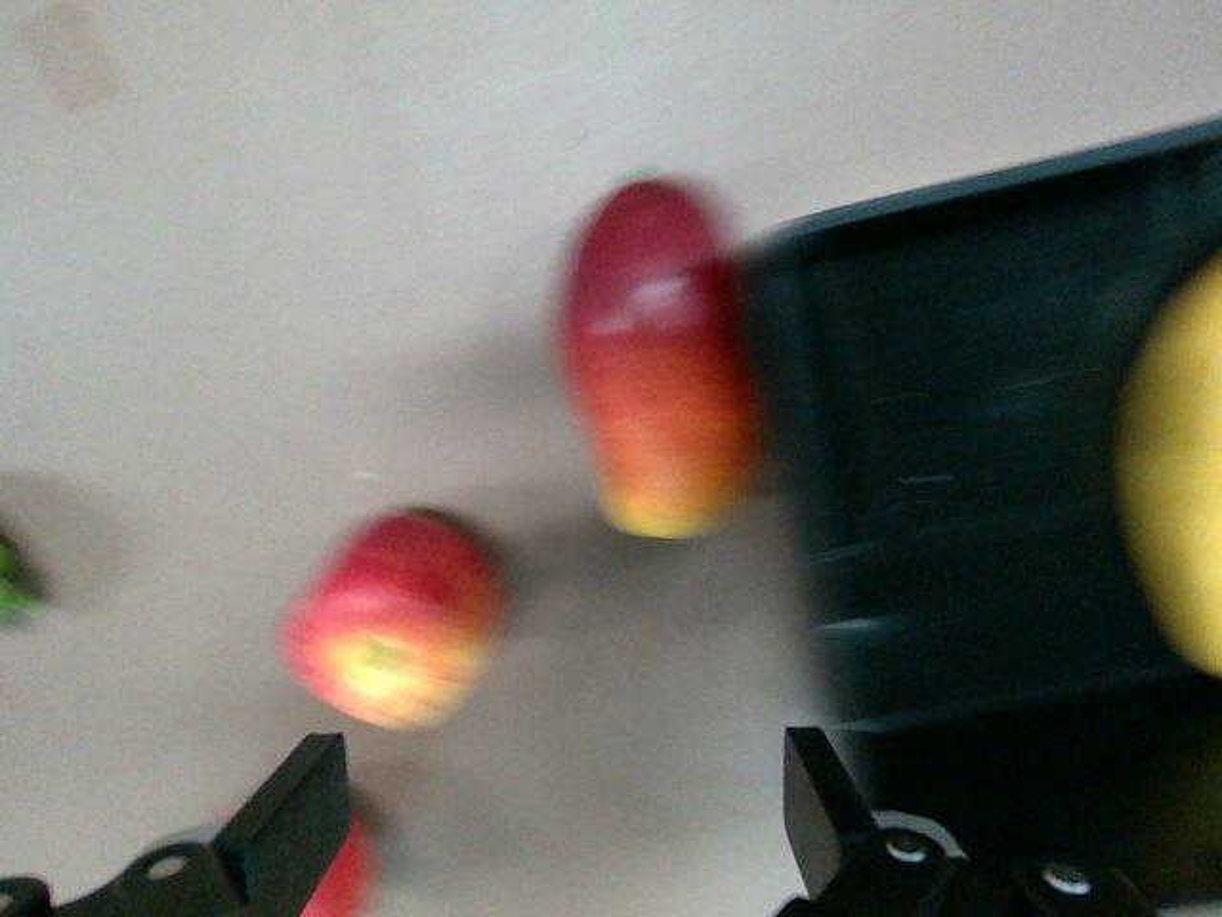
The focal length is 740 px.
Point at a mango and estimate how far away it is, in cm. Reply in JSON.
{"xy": [659, 363], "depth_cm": 21.5}
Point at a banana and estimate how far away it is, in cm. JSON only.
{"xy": [1179, 476], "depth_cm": 26.9}
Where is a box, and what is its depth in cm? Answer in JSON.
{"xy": [955, 440], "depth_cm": 28.3}
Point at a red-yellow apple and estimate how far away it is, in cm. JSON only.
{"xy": [392, 614], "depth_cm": 24.3}
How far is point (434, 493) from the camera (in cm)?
29.5
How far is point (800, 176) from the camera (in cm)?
25.3
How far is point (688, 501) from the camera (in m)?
0.24
